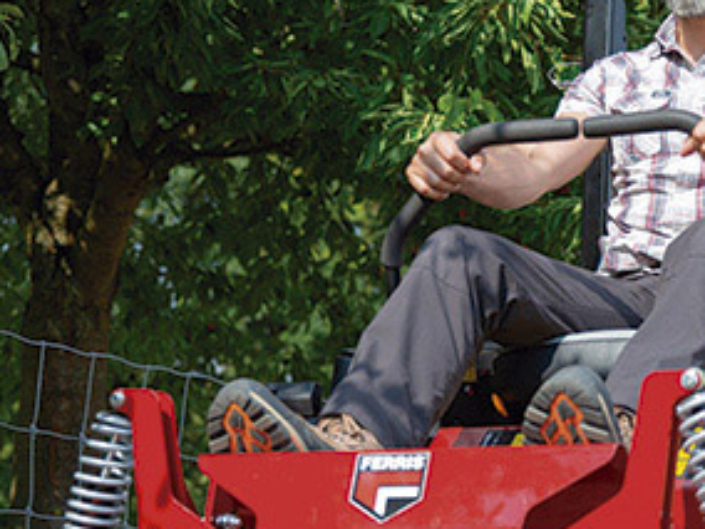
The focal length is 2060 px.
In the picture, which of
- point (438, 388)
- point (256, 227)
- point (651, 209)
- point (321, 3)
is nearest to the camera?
point (438, 388)

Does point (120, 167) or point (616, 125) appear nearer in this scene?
point (616, 125)

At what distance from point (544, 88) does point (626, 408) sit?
4607mm

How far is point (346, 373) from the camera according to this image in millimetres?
4375

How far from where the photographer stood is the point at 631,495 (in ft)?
11.7

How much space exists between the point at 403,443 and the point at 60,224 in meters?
6.33

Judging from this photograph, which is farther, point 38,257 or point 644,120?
point 38,257

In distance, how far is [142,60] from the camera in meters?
9.07

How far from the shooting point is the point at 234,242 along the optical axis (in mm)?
11454

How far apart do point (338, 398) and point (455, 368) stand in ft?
0.78

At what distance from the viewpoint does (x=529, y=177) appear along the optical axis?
5057mm

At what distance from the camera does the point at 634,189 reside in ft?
16.0

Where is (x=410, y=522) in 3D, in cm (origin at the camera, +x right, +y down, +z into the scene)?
(11, 47, 376)

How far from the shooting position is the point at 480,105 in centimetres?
795

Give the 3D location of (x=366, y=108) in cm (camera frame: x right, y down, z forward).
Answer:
(6, -61, 819)

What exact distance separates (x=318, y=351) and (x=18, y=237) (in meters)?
5.06

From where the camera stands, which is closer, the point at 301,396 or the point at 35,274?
the point at 301,396

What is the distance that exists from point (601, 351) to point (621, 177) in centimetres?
74

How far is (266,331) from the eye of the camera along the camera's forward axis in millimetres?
12233

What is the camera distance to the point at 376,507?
380 cm

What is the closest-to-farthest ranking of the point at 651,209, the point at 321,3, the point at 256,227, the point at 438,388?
the point at 438,388 < the point at 651,209 < the point at 321,3 < the point at 256,227

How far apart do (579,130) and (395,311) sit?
0.55m

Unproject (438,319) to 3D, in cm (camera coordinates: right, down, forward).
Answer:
(17, 11, 413)
